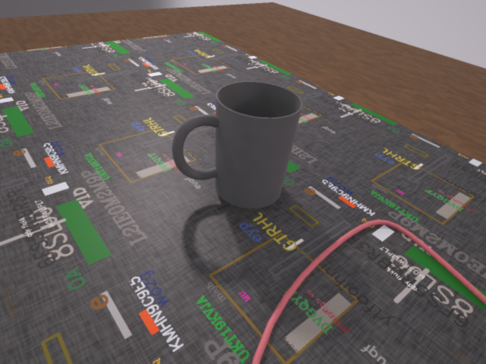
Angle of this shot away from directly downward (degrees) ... 52°
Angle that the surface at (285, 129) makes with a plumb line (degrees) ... 1°
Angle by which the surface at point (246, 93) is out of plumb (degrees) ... 1°
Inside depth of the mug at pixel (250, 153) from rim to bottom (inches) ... 3.8 in
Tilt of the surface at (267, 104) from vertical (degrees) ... 1°
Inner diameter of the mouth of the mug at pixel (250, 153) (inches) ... 2.9 in
